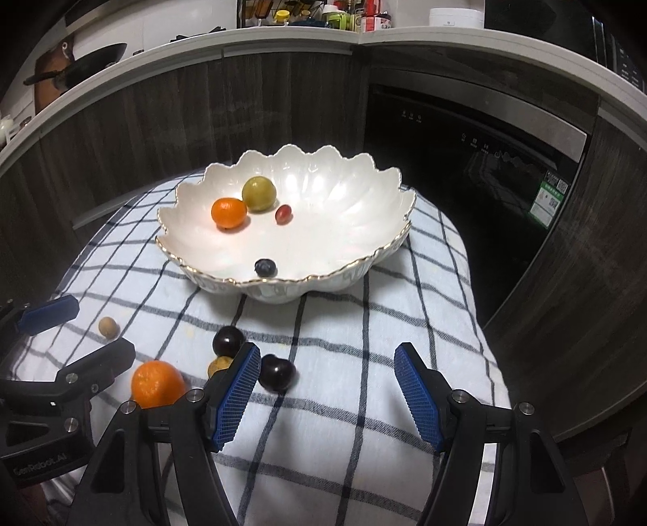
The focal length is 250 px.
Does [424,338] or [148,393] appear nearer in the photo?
[148,393]

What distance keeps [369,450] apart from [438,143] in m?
0.548

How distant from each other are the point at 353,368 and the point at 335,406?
3.4 cm

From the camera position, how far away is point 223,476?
11.9cm

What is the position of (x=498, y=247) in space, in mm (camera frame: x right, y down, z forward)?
(324, -61, 388)

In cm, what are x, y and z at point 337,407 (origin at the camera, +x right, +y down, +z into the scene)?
(0.7, 9.1, 16.2)

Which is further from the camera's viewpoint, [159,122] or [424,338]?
[159,122]

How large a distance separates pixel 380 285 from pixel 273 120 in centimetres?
59.4

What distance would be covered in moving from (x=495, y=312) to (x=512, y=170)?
0.280 meters

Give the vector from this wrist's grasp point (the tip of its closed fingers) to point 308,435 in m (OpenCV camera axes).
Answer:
(-0.014, 0.071, 0.018)

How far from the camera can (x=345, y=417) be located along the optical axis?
156 millimetres

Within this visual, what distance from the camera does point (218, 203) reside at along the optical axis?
0.904ft

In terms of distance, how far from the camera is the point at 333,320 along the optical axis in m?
0.217

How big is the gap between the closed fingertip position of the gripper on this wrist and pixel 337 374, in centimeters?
6.3

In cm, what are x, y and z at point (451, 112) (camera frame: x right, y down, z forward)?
(24.7, -33.3, 36.9)

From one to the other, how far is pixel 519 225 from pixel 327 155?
0.343 meters

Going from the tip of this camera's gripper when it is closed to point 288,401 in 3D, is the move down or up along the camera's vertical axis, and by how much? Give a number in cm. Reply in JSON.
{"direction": "down", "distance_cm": 5.2}

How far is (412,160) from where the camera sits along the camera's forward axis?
0.538 metres

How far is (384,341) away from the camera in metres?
0.200

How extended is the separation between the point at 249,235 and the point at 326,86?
568 millimetres

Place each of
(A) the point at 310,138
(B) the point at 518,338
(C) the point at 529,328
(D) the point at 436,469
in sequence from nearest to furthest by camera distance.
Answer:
(D) the point at 436,469, (C) the point at 529,328, (B) the point at 518,338, (A) the point at 310,138

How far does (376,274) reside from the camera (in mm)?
255

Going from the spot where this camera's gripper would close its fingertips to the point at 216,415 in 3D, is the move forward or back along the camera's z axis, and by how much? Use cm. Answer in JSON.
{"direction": "back", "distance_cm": 6.2}

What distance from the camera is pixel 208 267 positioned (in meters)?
0.239

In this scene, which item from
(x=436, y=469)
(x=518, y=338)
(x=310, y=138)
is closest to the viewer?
(x=436, y=469)

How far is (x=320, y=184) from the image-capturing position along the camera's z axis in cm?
34.7

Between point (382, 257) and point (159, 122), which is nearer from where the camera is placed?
point (382, 257)
